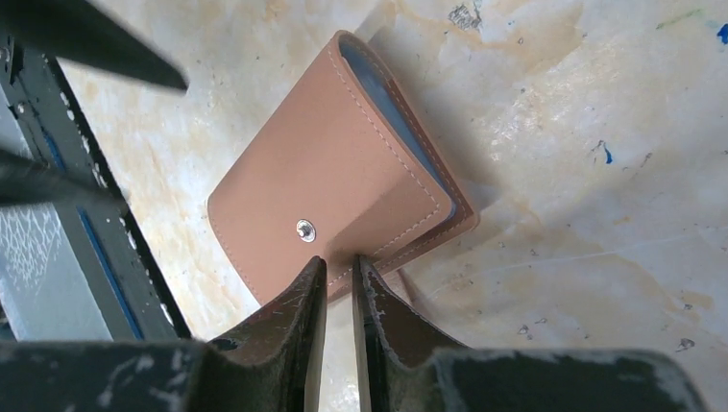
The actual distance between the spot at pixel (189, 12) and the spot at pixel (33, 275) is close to 0.48 metres.
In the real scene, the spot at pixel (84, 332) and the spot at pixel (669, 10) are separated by 0.52 metres, point to point.
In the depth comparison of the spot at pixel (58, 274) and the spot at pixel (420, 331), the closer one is the spot at pixel (420, 331).
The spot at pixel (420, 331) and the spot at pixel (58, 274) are 0.50 metres apart.
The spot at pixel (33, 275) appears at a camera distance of 0.51 metres.
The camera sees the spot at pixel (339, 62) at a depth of 0.12 metres.
